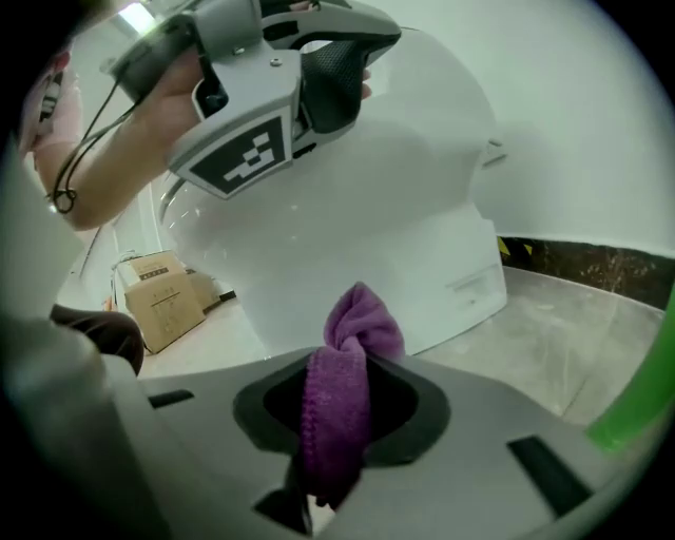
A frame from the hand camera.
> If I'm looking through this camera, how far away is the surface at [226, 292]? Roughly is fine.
179cm
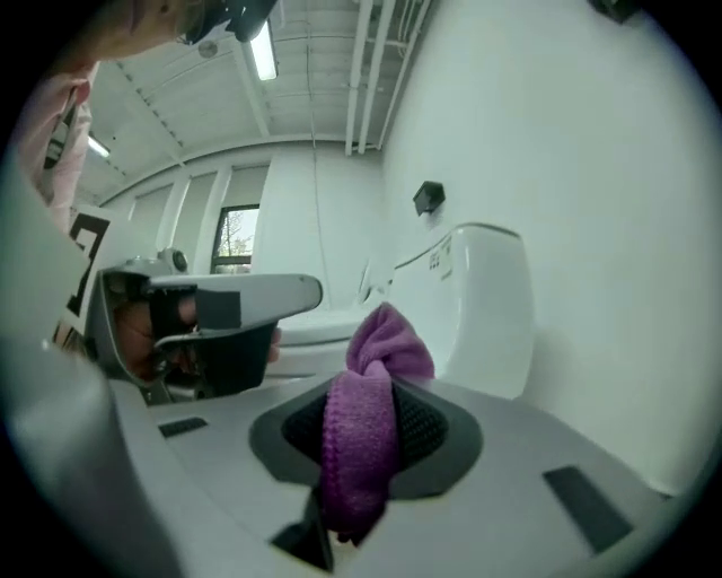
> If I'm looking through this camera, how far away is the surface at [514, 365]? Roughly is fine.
21cm
